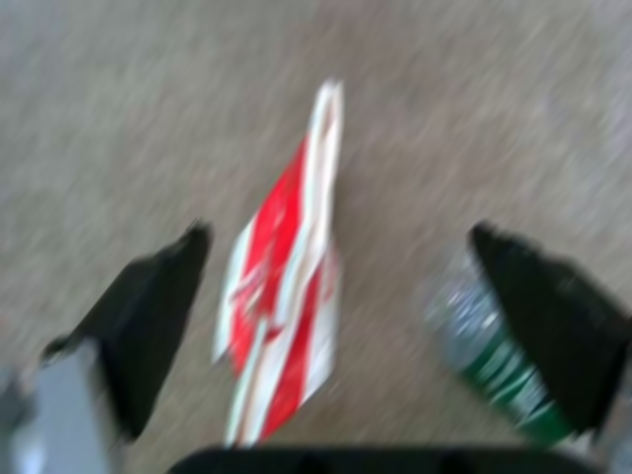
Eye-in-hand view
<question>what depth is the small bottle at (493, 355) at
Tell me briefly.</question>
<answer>6.8 inches.</answer>
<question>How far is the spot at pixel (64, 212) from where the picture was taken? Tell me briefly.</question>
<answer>Roughly 10.0 inches from the viewpoint.</answer>
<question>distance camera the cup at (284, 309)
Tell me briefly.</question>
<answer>Around 6.2 inches.</answer>
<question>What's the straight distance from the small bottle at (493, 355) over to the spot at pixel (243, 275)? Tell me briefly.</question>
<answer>It's about 6.2 inches.</answer>
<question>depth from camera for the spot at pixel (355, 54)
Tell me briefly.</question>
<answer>About 11.3 inches from the camera.</answer>
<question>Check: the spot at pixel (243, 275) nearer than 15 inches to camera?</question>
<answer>yes</answer>
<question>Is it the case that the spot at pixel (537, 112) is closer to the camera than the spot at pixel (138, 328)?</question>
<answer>no</answer>
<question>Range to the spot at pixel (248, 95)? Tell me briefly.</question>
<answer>Roughly 11.0 inches from the viewpoint.</answer>
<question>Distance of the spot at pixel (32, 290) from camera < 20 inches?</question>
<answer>yes</answer>
